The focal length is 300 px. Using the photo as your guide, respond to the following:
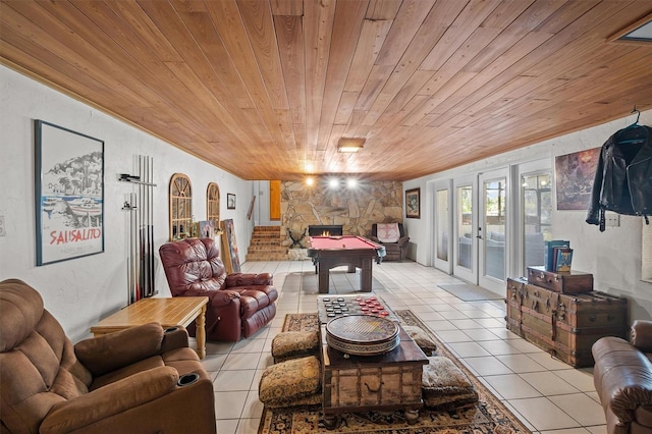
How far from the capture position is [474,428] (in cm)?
191

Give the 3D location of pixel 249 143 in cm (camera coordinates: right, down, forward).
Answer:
(-97, -93, 371)

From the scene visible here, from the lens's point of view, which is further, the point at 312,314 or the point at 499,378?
the point at 312,314

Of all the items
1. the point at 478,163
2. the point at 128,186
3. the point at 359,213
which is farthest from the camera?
the point at 359,213

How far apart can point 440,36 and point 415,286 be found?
15.0 ft

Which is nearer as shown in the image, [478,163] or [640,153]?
[640,153]

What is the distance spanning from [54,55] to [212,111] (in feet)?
3.42

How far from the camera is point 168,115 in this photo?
8.76 feet

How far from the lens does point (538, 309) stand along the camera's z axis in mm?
3051

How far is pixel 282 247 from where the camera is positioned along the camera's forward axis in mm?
8344

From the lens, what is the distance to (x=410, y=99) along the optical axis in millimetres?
2279

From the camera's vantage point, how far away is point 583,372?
2.60m

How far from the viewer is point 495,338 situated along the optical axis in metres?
3.25

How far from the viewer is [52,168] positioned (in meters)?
2.02

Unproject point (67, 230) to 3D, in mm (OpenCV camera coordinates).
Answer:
(-1876, 100, 2145)

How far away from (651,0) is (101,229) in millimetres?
3646

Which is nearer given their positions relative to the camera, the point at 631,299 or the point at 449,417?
the point at 449,417

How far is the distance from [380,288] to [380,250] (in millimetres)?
765

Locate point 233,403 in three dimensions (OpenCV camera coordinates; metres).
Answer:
(-0.69, 1.39, 2.20)

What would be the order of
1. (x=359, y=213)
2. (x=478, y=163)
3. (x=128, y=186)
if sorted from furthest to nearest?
(x=359, y=213)
(x=478, y=163)
(x=128, y=186)

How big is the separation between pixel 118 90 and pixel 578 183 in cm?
439

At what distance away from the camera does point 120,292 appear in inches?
109

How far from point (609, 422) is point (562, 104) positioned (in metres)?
2.23
